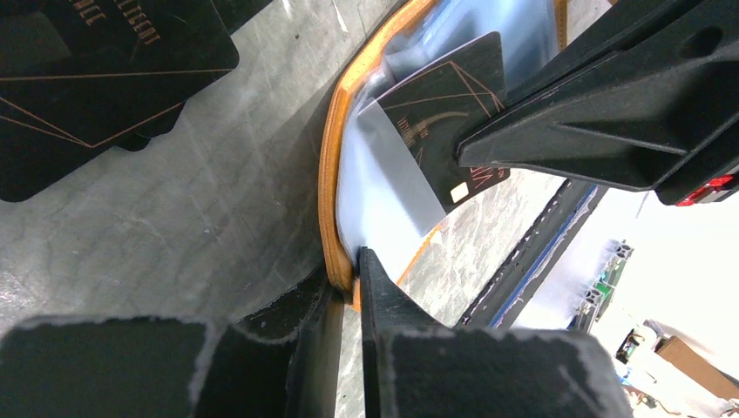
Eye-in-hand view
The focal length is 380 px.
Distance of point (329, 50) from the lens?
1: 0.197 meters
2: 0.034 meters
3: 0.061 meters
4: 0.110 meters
4
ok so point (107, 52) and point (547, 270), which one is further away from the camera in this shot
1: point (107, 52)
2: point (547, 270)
2
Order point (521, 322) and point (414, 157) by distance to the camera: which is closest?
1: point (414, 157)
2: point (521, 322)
1
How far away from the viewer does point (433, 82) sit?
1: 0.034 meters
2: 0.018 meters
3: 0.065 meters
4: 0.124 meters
4
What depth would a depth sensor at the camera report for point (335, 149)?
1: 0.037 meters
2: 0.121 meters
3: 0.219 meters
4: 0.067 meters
2
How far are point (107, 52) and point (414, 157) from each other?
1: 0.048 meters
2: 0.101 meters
2
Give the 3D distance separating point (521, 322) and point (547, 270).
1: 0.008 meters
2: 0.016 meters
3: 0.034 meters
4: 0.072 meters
4
